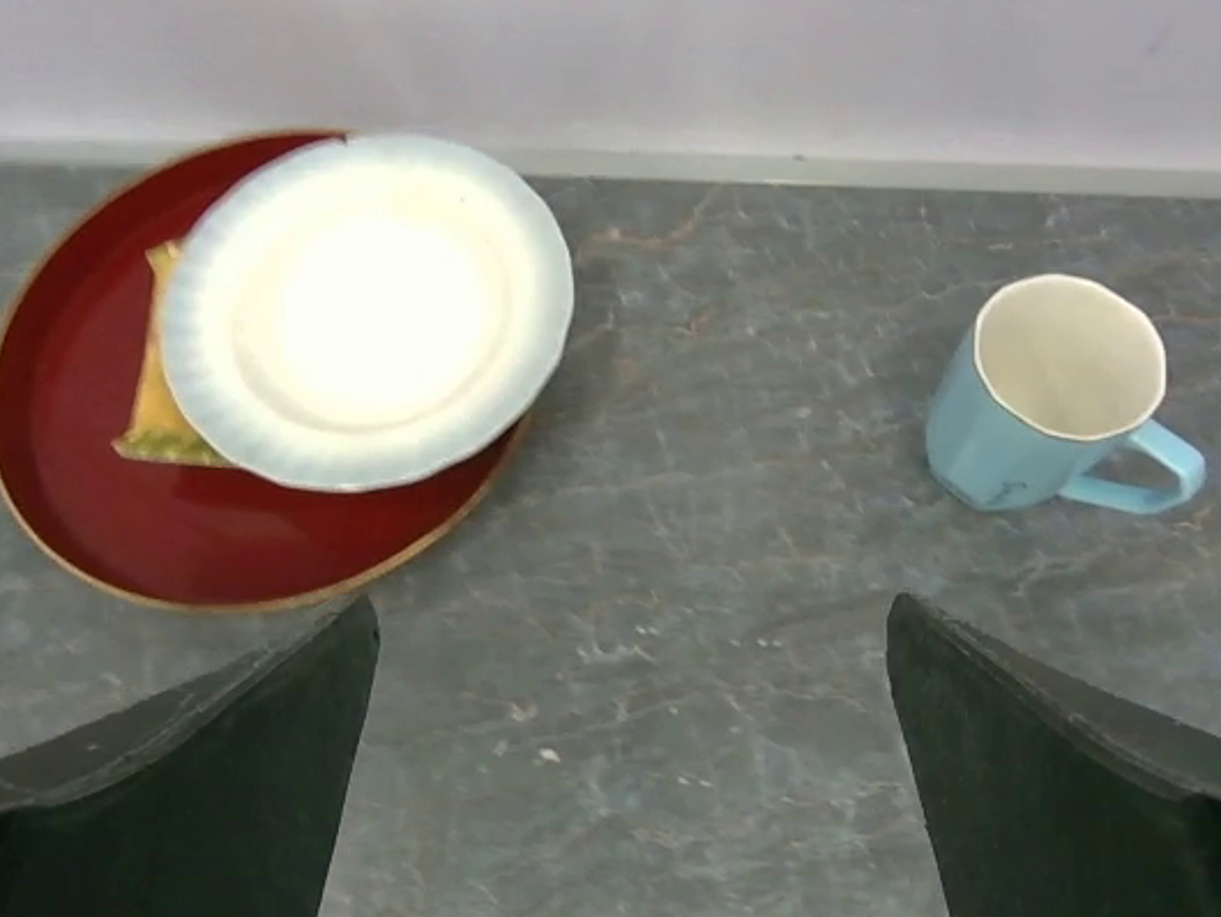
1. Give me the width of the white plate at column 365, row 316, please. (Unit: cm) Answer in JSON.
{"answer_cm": 20.5}
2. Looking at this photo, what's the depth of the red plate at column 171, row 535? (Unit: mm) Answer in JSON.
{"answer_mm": 468}
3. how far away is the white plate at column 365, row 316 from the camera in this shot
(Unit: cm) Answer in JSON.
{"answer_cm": 47.9}
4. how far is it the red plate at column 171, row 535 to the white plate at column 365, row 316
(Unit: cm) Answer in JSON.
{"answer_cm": 15.3}
